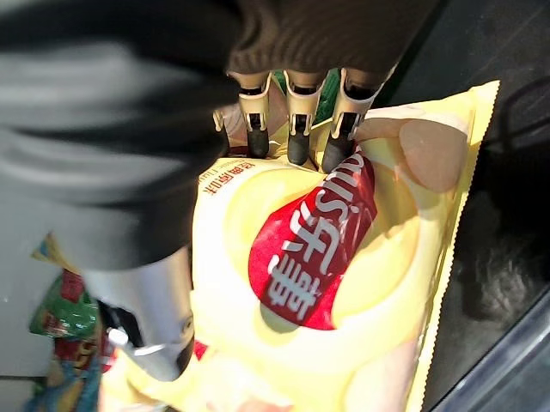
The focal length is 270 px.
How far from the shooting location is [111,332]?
0.244 feet

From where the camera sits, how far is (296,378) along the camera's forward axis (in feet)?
0.404

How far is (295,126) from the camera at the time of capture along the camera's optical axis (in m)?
0.149

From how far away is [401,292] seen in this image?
0.384ft

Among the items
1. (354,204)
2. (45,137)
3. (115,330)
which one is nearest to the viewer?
(45,137)

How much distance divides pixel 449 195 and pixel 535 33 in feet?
0.367

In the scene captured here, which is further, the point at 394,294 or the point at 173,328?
the point at 394,294

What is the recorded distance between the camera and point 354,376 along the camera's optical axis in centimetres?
11.9

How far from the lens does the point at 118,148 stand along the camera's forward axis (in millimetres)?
48

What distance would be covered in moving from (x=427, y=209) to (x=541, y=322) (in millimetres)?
83

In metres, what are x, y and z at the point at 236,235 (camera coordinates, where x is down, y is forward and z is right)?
(0.007, 0.116, -0.011)

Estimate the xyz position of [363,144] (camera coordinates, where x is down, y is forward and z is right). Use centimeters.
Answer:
(-3.5, 12.8, 4.8)

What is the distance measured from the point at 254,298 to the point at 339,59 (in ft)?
0.306

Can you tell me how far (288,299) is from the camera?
0.116 metres

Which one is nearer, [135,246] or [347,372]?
[135,246]

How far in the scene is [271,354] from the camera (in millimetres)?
124

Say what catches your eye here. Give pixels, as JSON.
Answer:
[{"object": "yellow bag", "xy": [284, 282]}]

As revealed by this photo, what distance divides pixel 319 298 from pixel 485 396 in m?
0.117
